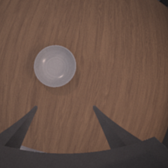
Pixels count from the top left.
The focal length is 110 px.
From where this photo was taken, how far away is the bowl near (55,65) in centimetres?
I'd say 37.6 centimetres.

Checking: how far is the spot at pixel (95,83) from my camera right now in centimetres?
Looks like 40.7 centimetres.

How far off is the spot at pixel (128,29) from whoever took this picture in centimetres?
Depth: 43.3 centimetres.

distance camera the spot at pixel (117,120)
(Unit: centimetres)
I'd say 42.7 centimetres.

